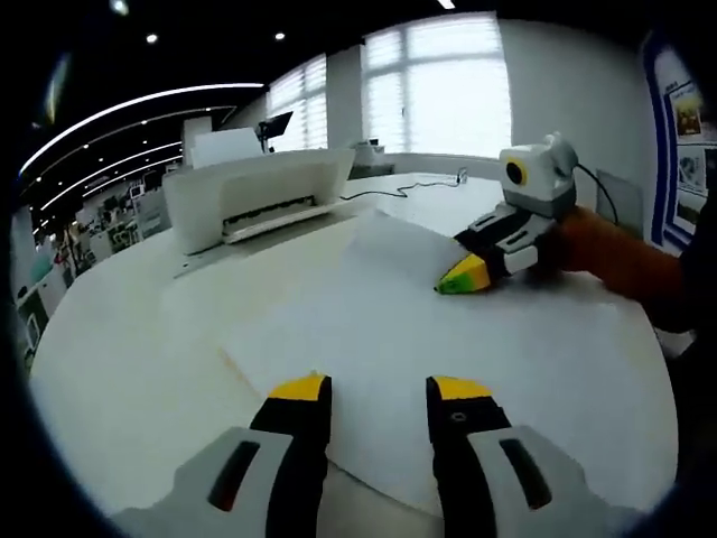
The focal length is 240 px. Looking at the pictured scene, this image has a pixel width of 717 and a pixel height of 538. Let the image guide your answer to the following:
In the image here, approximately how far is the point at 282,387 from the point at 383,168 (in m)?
2.605

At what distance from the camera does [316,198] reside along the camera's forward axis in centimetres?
55.8

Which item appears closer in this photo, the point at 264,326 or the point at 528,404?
the point at 528,404

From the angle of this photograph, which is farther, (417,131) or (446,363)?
(417,131)

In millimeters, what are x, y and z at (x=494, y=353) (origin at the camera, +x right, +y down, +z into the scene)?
(78, 55, 133)

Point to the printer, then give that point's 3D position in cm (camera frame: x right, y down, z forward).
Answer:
(252, 192), at (-23.8, -14.9, 39.9)

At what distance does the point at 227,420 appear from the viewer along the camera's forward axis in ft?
0.308

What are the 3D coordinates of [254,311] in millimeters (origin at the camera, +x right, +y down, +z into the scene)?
(-109, 38, 193)

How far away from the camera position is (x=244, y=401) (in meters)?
0.108

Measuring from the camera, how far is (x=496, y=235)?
0.732ft

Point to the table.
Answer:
(122, 359)

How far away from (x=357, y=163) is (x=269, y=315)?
2.407 m

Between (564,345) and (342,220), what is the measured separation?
0.428 m

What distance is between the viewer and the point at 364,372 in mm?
126

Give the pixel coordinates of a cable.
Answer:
(413, 187)

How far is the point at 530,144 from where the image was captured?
5.321 ft

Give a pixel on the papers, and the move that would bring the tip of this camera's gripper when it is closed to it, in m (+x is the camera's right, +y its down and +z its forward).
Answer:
(449, 336), offset (0.053, -0.004, 0.026)

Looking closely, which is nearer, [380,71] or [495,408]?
[495,408]

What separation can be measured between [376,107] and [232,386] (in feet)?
9.937

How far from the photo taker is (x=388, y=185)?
3.286 ft

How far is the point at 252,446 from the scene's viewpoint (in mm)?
51
